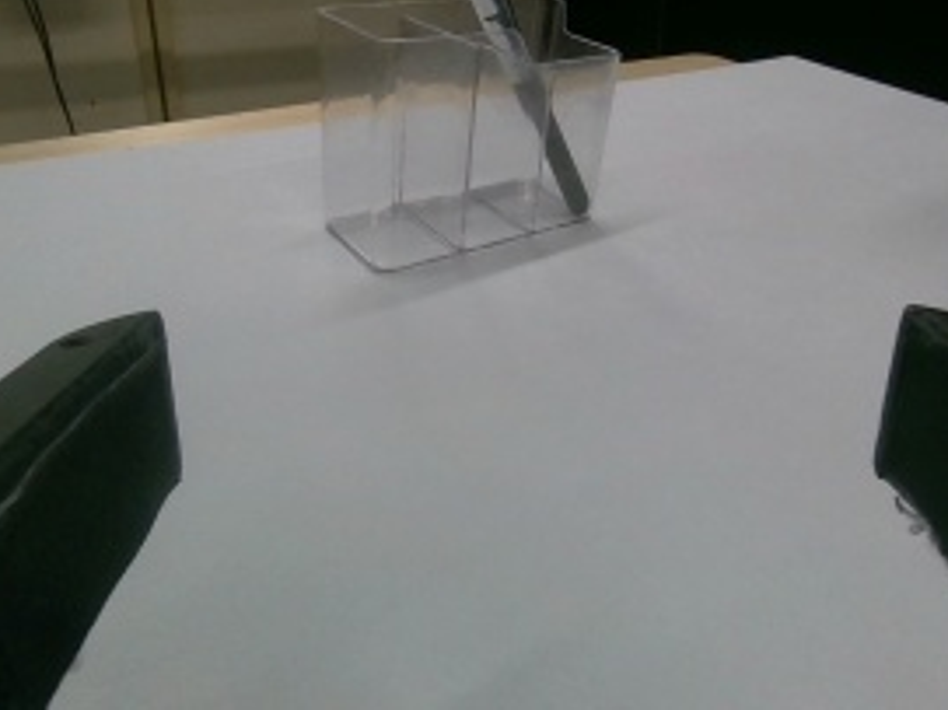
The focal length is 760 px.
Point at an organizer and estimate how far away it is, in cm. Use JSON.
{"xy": [463, 120], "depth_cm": 31.2}
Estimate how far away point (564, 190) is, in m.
0.37
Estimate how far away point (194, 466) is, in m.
0.23
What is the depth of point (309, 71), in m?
1.64
